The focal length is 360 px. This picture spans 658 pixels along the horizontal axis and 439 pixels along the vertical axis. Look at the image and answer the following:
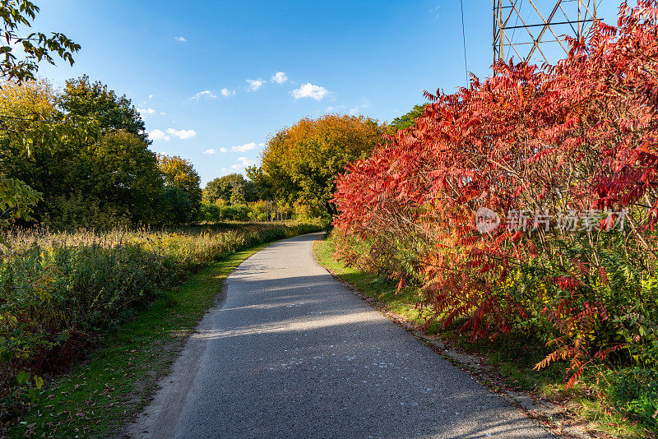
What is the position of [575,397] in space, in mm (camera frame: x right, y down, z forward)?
(2451, 1772, 3623)

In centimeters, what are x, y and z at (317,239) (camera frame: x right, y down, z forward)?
(-92, 155, 2798)

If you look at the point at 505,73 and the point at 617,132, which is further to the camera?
the point at 505,73

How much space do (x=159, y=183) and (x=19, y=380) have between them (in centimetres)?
2421

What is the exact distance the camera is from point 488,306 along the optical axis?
14.4 ft

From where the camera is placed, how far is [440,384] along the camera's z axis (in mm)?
4148

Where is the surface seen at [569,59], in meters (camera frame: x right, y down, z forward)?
(2.74, -1.82, 4.14)

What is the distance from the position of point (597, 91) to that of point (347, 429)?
13.5 ft

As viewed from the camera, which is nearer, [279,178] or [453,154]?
[453,154]

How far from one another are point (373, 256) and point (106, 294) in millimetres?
5210

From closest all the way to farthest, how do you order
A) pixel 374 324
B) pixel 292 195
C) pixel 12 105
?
1. pixel 374 324
2. pixel 12 105
3. pixel 292 195

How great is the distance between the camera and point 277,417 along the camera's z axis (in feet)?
11.7

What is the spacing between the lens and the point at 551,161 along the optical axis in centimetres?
427

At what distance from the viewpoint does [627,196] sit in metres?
2.31

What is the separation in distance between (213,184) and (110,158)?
48.2 m

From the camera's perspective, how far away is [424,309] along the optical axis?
266 inches

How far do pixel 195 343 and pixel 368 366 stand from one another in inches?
116

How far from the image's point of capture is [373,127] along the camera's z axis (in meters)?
34.8

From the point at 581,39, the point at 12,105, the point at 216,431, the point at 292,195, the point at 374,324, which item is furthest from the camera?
the point at 292,195

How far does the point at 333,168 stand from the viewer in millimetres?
25969

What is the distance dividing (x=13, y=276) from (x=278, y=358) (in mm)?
4119

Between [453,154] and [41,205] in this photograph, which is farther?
[41,205]

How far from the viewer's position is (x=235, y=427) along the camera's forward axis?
3416 millimetres
